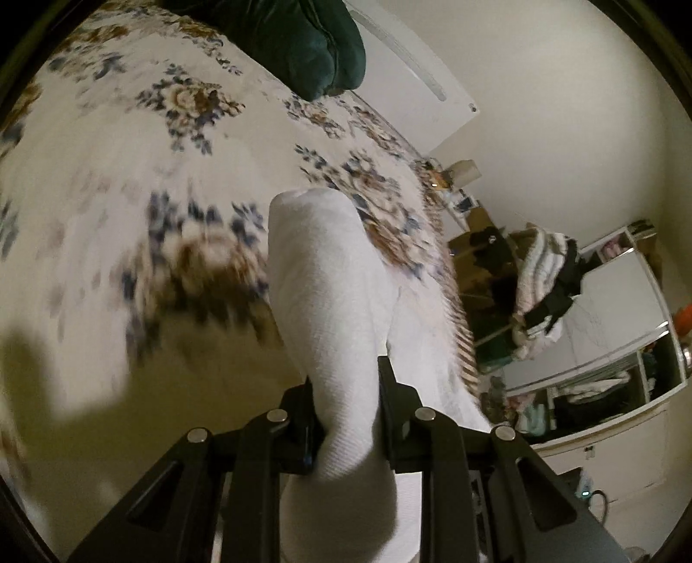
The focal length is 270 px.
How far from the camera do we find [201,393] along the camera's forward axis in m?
0.193

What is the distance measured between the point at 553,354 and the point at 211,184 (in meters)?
2.687

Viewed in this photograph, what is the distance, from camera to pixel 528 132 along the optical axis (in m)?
1.139

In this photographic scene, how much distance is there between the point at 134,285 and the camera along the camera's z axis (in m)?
0.181

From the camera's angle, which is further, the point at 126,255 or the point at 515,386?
the point at 515,386

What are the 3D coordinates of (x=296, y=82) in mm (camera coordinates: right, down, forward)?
(-143, -592, 556)

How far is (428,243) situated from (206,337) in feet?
2.163

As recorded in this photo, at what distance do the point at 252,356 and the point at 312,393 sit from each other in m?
0.177

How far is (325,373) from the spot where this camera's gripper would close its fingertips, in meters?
0.043

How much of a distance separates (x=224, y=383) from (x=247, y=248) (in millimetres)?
155

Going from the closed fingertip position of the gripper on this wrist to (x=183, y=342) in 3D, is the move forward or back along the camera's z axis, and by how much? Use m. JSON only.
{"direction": "forward", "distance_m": 0.069}

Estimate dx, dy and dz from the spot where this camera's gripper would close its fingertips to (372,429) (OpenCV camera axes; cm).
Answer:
(0.9, 1.0, -5.2)

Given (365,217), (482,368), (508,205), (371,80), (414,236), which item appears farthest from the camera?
(482,368)

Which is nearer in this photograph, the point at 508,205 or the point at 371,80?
the point at 371,80

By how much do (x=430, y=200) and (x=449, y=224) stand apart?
1.858ft

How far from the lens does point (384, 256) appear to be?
50.8cm

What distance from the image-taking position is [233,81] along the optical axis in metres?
0.387

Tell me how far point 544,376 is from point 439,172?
1.999 metres

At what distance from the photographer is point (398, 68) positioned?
36.75 inches

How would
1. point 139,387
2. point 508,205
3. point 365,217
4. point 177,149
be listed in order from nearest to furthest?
point 139,387 → point 177,149 → point 365,217 → point 508,205

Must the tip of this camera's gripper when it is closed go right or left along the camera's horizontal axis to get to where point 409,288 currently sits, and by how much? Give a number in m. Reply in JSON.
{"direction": "right", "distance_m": 0.126}

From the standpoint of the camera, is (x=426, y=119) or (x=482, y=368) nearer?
(x=426, y=119)

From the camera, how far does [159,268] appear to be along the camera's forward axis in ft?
0.670

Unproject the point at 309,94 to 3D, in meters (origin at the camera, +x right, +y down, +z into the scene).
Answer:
(-0.108, -0.567, 0.594)

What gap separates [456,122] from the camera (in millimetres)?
1182

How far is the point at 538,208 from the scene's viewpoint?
1.630 m

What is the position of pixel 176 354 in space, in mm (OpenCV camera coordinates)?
(-148, 53, 190)
